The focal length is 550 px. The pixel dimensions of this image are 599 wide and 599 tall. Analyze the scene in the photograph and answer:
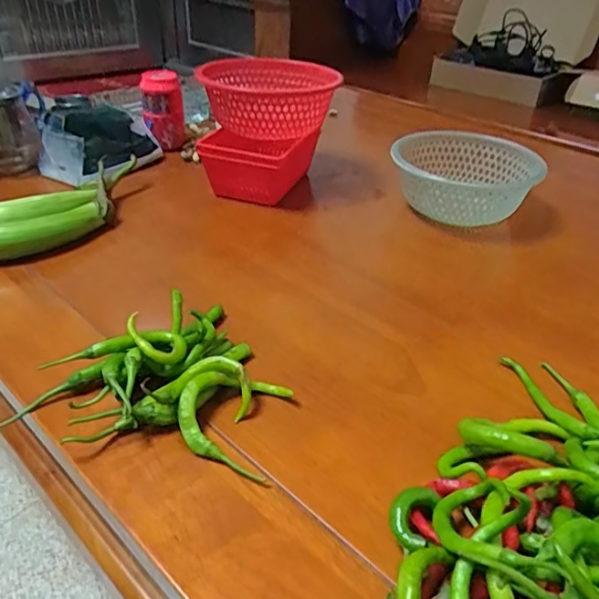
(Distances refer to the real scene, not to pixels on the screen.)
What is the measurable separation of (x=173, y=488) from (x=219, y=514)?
36 millimetres

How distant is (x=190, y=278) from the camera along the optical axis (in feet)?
1.790

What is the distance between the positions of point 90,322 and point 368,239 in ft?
1.050

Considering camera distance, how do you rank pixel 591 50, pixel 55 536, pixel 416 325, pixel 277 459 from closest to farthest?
pixel 277 459, pixel 416 325, pixel 55 536, pixel 591 50

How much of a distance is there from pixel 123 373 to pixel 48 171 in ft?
1.326

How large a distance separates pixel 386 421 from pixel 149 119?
583 mm

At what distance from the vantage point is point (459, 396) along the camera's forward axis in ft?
1.389

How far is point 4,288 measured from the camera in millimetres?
530

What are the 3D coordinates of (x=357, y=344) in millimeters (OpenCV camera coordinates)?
(49, 39, 467)

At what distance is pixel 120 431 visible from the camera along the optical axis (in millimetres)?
380

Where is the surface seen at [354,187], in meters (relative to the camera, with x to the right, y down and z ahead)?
(0.075, -0.152, 0.745)

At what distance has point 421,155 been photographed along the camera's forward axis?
73.0 centimetres

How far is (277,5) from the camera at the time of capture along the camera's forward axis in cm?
180.3

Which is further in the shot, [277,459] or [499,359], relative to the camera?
[499,359]

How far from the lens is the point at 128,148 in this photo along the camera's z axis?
2.435ft

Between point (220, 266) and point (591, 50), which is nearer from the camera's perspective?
point (220, 266)

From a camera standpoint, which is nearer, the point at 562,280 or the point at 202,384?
the point at 202,384

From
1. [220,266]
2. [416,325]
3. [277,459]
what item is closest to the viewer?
[277,459]

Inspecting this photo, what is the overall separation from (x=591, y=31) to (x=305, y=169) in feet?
4.700

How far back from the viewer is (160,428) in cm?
38.4

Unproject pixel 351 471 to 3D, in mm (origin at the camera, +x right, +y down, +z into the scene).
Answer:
(34, 115, 366)

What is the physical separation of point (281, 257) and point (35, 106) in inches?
20.08

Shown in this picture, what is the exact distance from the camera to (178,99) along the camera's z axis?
779 mm
